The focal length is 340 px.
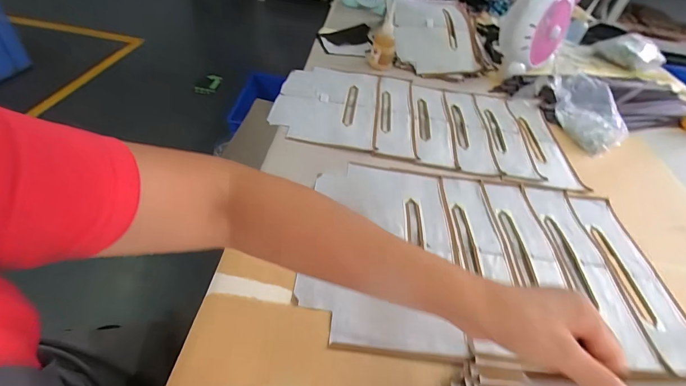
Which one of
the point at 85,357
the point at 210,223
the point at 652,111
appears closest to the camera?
the point at 210,223

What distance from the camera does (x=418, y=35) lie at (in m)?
1.01

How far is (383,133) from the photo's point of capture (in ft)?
2.41

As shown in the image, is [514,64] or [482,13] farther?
[482,13]

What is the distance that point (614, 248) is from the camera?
1.911 feet

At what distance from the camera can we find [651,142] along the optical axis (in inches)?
34.68

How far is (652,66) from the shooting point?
1.08 m

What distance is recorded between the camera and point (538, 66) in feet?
3.35

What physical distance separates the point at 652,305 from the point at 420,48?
83.8cm

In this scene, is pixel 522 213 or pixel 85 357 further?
pixel 522 213

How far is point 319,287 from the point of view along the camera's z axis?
0.45m

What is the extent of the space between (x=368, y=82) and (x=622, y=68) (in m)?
0.91

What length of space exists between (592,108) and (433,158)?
50.5cm

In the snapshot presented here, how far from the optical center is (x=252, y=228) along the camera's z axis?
0.27m

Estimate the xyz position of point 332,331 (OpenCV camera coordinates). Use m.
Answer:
(-0.013, 0.171, 0.418)

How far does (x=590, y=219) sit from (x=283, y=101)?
653mm

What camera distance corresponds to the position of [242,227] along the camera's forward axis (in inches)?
10.73

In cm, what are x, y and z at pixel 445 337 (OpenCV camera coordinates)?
(12.9, 18.2, 42.7)

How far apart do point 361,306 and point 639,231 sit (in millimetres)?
611

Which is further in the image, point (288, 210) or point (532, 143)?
point (532, 143)

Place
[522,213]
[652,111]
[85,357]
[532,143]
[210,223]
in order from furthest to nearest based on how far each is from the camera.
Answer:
[652,111], [532,143], [522,213], [85,357], [210,223]

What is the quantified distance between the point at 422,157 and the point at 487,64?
1.616 ft

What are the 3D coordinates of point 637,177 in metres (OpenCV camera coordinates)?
(0.643, -0.034, 0.739)
